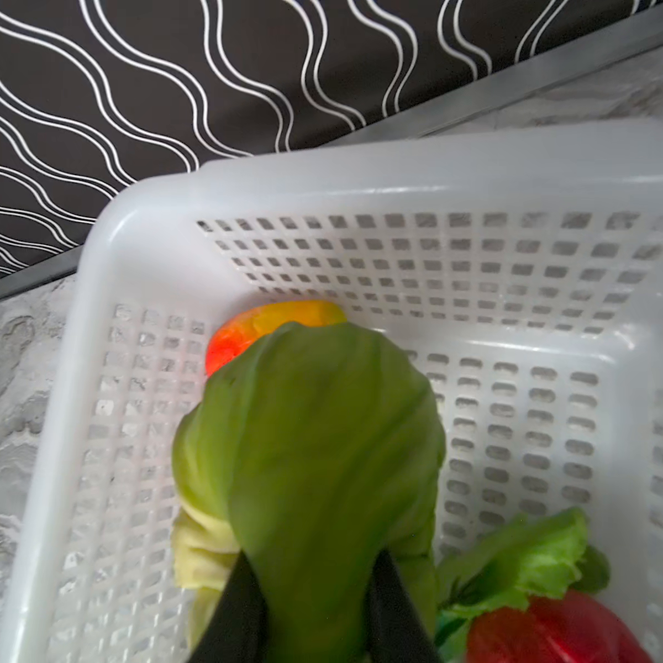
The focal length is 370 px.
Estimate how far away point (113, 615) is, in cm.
17.8
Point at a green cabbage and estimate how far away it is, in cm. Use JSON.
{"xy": [309, 450], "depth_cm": 7.2}
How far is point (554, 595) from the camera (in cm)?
13.0
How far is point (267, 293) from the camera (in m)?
0.21
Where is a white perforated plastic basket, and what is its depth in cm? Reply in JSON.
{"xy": [611, 279], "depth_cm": 12.3}
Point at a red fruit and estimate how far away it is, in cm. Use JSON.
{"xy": [570, 629], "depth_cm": 12.2}
